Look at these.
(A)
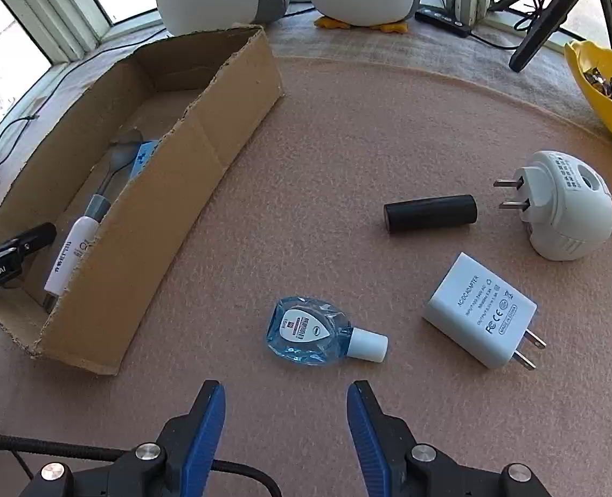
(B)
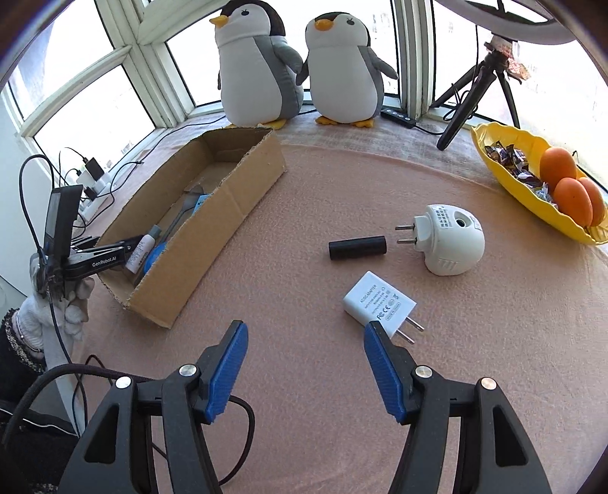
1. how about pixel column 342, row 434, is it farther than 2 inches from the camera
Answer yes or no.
yes
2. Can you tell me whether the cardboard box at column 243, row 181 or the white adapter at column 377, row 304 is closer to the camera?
white adapter
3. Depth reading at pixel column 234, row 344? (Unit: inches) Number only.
3.6
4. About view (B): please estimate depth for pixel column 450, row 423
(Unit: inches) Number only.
4.8
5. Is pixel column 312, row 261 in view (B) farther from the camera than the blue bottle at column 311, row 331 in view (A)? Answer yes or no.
yes
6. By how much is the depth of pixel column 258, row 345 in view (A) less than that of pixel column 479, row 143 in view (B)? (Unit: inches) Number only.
1.6
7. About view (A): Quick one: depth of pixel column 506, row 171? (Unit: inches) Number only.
7.6
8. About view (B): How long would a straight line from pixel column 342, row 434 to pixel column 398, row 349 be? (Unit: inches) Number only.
4.1
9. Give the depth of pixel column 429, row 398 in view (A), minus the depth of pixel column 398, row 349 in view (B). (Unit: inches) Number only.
2.0
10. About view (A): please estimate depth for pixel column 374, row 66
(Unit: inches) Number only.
10.5
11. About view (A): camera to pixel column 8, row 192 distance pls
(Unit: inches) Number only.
7.7
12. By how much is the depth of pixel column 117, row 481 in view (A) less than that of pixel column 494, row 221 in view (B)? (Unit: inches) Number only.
5.9
